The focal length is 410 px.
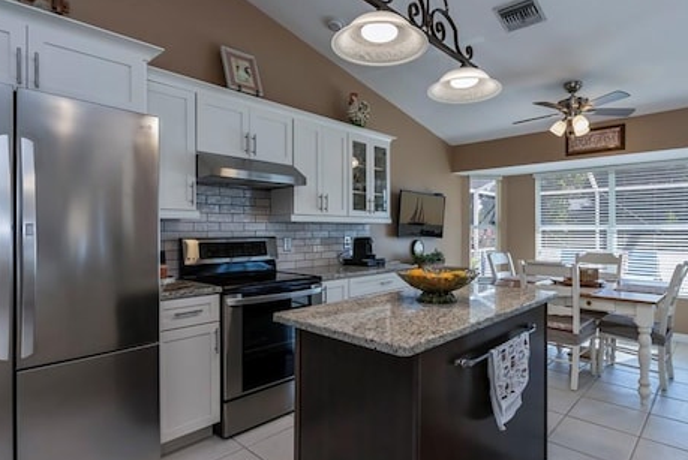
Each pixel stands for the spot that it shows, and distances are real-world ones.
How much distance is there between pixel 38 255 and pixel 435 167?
15.2 feet

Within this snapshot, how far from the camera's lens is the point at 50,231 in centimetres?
174

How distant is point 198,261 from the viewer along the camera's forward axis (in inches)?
120

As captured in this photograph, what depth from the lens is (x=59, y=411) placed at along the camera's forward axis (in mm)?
1720

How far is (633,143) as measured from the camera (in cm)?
432

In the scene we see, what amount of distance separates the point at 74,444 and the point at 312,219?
90.1 inches

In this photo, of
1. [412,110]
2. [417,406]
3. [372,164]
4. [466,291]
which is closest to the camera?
[417,406]

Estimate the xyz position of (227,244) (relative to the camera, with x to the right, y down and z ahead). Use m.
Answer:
(-0.89, 0.13, 3.23)

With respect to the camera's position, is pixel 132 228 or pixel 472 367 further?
pixel 132 228

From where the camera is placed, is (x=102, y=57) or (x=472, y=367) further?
(x=102, y=57)

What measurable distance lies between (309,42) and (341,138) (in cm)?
96

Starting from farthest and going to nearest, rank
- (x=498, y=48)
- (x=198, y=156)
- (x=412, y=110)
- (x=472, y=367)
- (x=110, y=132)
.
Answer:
(x=412, y=110)
(x=498, y=48)
(x=198, y=156)
(x=110, y=132)
(x=472, y=367)

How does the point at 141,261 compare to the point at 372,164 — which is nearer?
the point at 141,261

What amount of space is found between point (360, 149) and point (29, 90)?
2.76 metres

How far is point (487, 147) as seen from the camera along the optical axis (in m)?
5.48

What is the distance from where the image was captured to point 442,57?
3.78m

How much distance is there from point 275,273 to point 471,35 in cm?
249

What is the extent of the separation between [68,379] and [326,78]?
3.39 m

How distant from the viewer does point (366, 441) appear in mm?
1415

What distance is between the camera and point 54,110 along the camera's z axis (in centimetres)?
179

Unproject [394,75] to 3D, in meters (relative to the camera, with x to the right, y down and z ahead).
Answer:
(0.53, -1.55, 4.31)

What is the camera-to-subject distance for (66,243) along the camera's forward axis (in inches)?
70.0

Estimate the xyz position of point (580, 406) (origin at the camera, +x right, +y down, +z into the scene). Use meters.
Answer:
(1.76, 1.31, 2.85)
